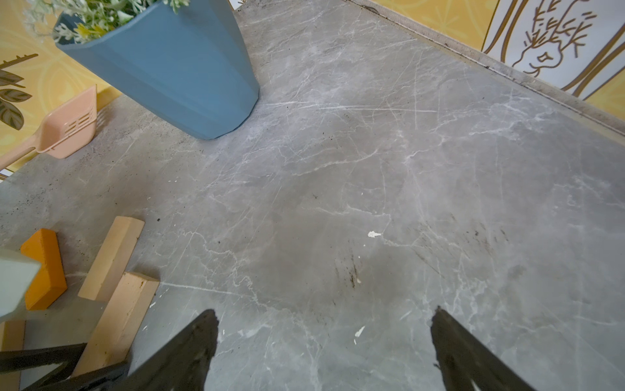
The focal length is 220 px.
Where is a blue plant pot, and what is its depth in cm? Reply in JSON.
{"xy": [174, 60], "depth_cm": 17.4}
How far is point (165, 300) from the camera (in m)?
0.202
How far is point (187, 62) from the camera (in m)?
0.180
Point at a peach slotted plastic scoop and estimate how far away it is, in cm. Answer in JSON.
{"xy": [66, 132], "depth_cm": 32.5}
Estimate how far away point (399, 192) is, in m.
0.191
